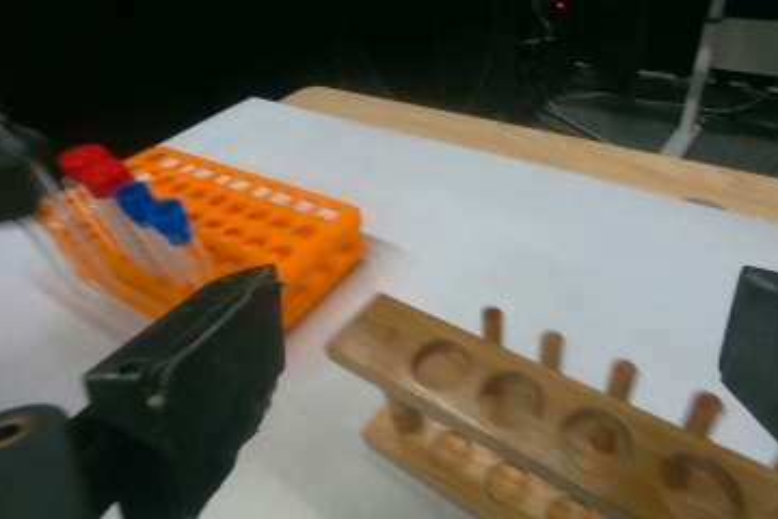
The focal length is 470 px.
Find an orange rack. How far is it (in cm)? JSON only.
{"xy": [264, 221], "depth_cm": 31.9}
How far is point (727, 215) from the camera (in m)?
0.355
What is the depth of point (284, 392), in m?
0.272
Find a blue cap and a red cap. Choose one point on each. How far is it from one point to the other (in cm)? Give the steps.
Blue cap: at (169, 219), depth: about 21.6 cm
Red cap: at (104, 174), depth: about 22.7 cm
Difference across the image: about 4.5 cm
Depth difference = 22.7 - 21.6 = 1.1 cm
Straight-line distance = sqrt(difference across the image^2 + depth difference^2) = sqrt(4.5^2 + 1.1^2) = 4.6 cm
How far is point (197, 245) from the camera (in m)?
0.240
